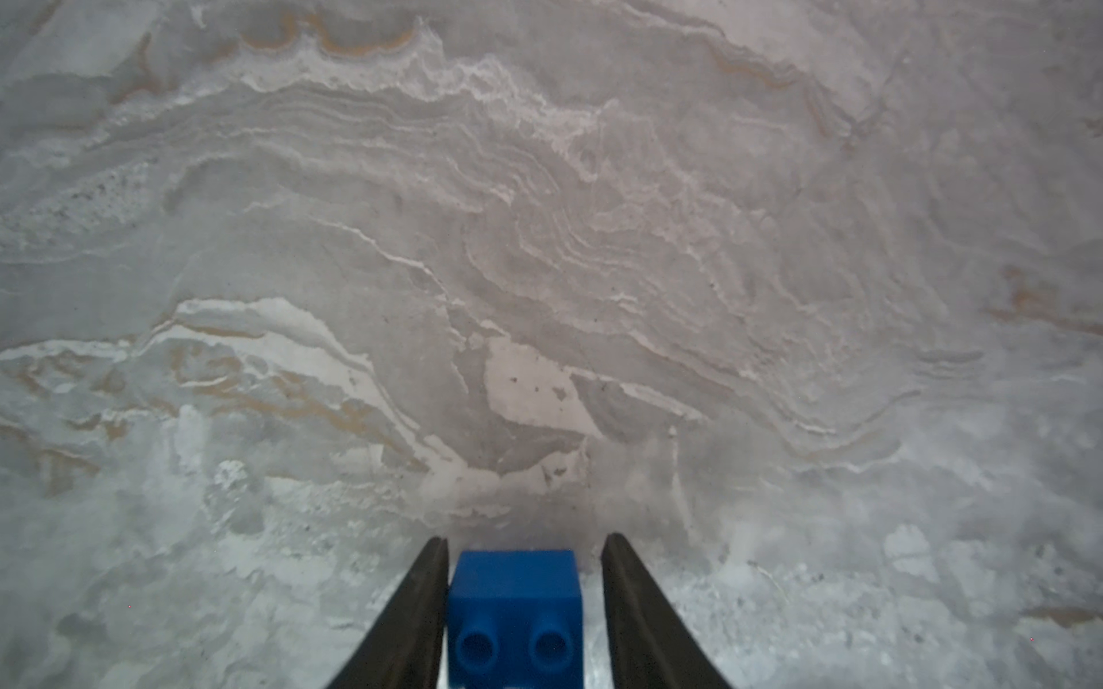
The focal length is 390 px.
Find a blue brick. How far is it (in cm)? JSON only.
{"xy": [515, 594], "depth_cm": 8.2}
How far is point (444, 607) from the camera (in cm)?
8.5
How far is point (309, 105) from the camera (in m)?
0.111
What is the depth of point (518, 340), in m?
0.109
